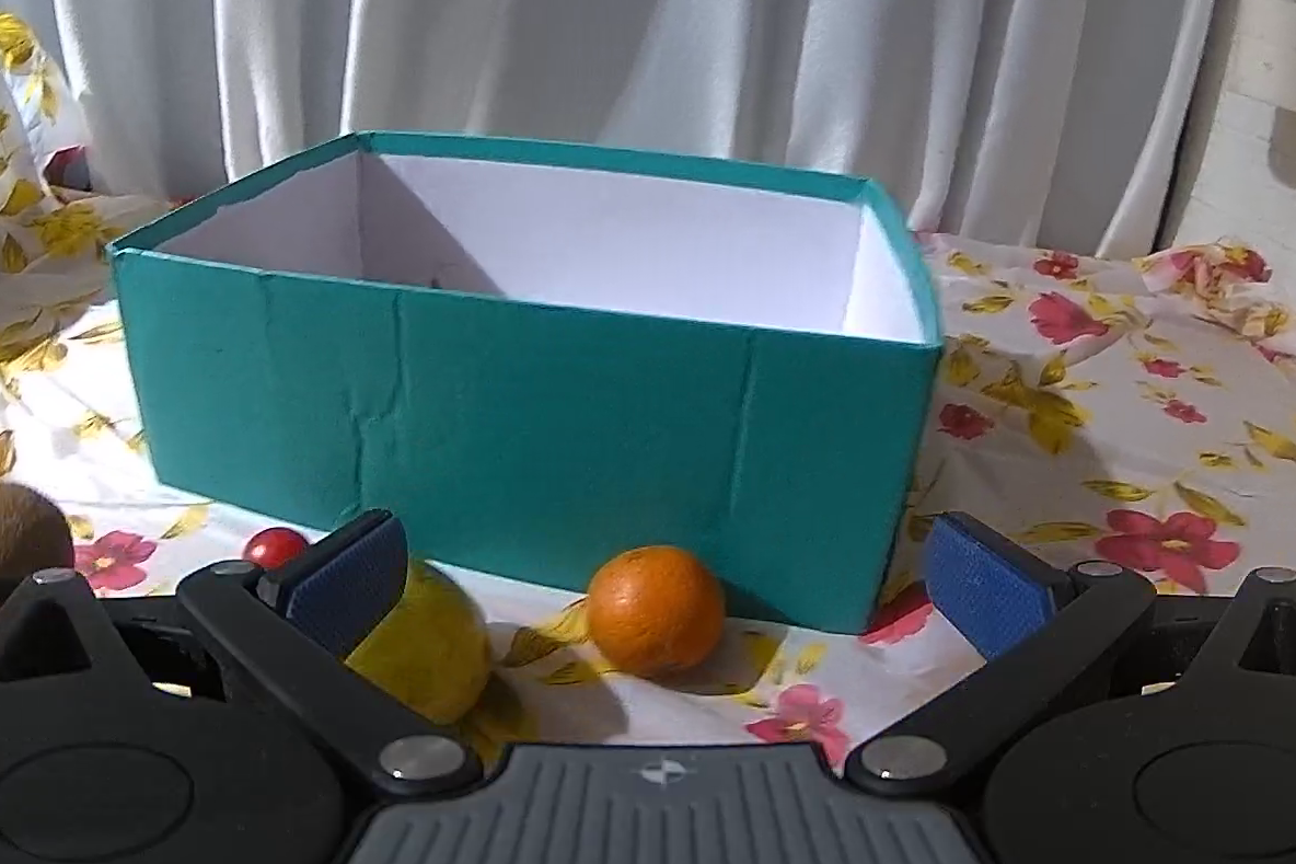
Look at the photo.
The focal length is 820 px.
sensor-to-teal box at 557,354 distance: 9.0 in
object width the orange fruit at 655,607: 1.6 in
